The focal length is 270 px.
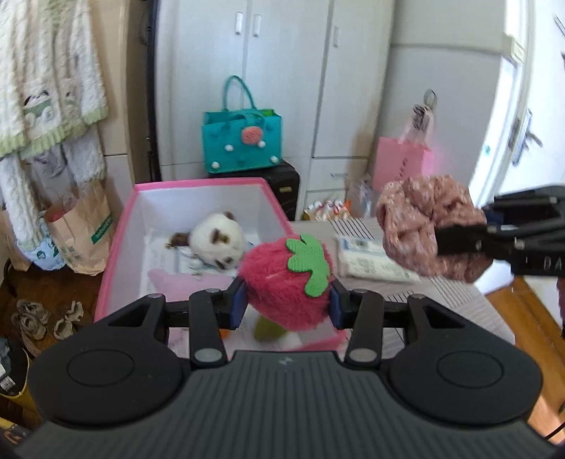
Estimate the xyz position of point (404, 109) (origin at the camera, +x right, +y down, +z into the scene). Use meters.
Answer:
(0.539, -0.493, 1.026)

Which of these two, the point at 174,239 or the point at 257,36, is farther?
the point at 257,36

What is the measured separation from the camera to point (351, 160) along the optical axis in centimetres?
129.1

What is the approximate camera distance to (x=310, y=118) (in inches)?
43.14

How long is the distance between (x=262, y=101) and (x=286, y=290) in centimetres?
101.6

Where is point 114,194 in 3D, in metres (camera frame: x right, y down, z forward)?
(-0.815, -0.123, 1.078)

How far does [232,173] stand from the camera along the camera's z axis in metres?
0.939

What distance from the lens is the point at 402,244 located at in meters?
0.160

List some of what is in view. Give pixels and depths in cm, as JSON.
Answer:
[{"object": "white wipes pack", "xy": [367, 261], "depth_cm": 39.3}, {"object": "white panda plush", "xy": [215, 242], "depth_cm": 31.1}, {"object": "pink paper bag", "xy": [402, 166], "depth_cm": 98.6}, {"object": "red plush strawberry", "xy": [283, 286], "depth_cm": 11.6}, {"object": "pale pink plush", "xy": [183, 284], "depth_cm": 28.6}, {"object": "striped table", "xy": [455, 299], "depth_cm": 35.9}]

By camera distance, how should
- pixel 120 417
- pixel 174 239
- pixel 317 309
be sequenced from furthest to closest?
pixel 174 239
pixel 317 309
pixel 120 417

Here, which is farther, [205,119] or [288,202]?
[288,202]

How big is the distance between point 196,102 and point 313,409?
1.046 meters

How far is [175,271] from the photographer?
342 millimetres

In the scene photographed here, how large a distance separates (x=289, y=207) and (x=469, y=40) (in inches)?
38.33

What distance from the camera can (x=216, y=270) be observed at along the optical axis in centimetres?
34.0

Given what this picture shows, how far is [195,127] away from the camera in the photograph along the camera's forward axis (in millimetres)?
956

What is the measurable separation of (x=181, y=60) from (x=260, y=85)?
1.076ft

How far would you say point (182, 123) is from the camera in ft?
3.053
